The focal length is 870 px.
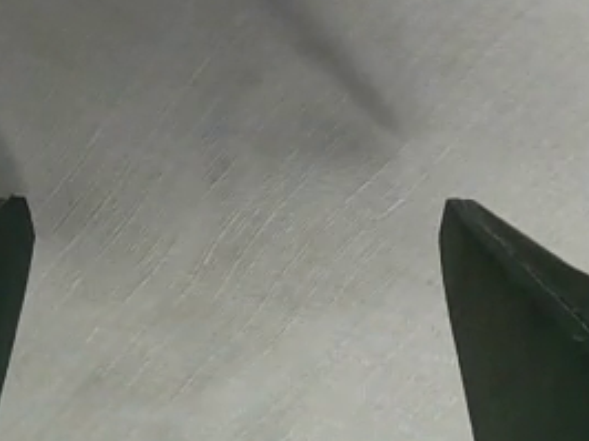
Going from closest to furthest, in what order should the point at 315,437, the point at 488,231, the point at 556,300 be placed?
the point at 556,300 → the point at 488,231 → the point at 315,437

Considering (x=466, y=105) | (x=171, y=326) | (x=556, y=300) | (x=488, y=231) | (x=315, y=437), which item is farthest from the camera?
(x=315, y=437)

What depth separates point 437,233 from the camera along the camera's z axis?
184 millimetres

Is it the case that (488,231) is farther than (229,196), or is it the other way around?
(229,196)

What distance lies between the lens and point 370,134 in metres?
0.162

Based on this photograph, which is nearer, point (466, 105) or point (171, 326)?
point (466, 105)

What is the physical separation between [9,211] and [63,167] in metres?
0.015

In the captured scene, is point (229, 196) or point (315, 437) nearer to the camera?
point (229, 196)

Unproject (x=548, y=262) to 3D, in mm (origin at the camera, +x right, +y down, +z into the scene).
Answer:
(33, 5, 114)

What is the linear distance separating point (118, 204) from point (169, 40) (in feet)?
0.118

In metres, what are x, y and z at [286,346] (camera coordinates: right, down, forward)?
(-0.002, 0.028, 0.198)

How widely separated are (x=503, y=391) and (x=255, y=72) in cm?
6.6

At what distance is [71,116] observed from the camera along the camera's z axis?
0.147 m

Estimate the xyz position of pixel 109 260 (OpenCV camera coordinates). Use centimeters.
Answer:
(-3.6, 0.7, 17.1)

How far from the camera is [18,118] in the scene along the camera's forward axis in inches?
5.70

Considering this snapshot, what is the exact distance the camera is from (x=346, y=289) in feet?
0.622

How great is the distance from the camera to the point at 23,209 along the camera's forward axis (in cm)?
14.7

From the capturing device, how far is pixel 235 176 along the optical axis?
0.533 feet

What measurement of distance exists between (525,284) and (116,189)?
81mm

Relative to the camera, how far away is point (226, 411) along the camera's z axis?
0.209 m

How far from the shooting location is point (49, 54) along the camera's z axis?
0.138m

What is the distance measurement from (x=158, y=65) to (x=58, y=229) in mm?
40

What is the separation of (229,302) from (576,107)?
81 millimetres
